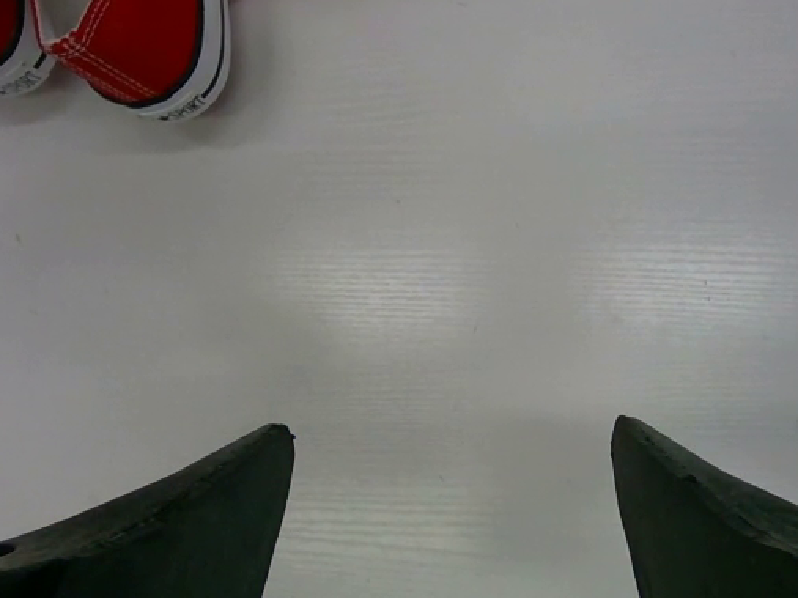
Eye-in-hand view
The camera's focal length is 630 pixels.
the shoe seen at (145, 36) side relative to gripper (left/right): left
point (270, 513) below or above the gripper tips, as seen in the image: below
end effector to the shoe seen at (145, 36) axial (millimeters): 182
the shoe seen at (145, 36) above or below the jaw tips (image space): above
